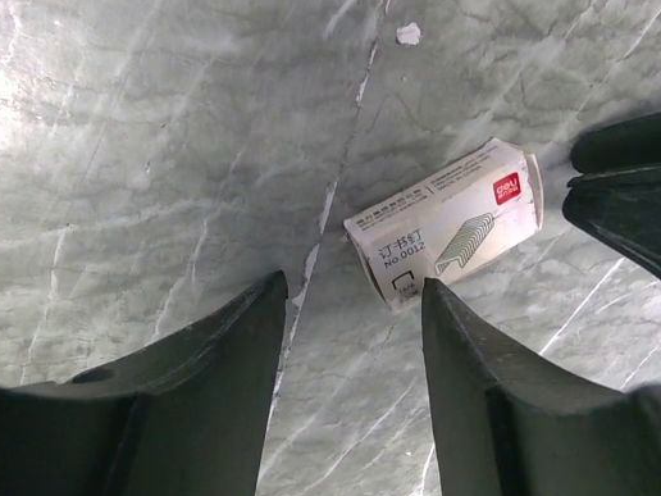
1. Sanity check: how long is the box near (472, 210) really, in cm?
5.9
